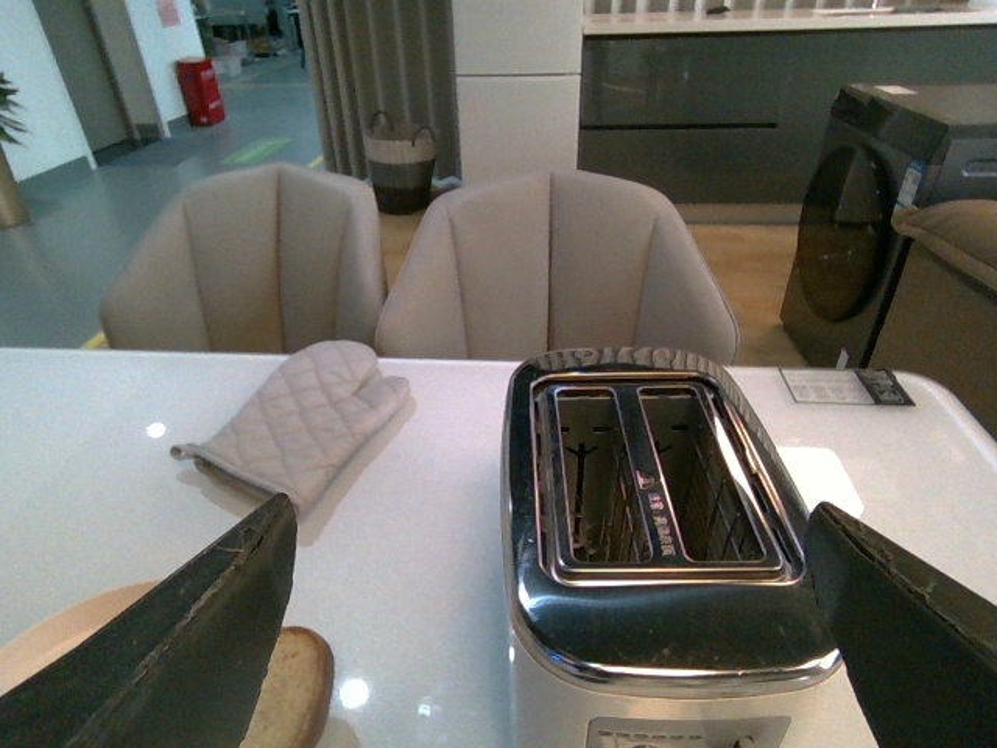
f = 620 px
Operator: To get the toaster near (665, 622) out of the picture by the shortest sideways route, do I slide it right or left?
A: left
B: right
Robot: B
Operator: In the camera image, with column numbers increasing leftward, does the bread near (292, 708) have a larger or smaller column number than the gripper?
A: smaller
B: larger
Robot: B
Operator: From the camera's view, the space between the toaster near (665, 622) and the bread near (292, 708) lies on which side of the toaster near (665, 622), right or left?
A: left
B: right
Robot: A
